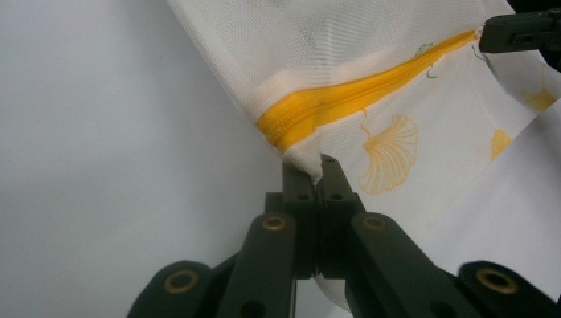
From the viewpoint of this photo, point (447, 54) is 25 centimeters away.
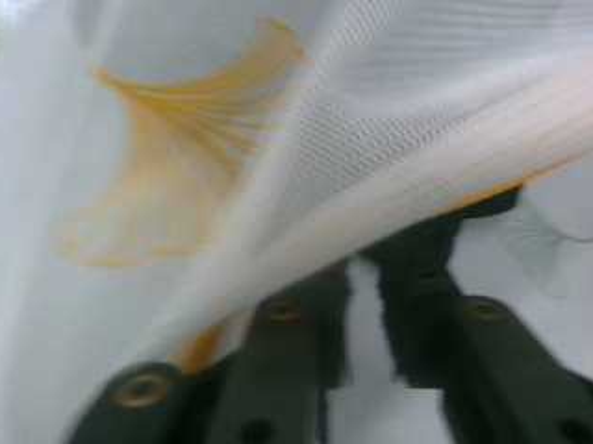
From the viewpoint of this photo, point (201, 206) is 12 centimeters away.
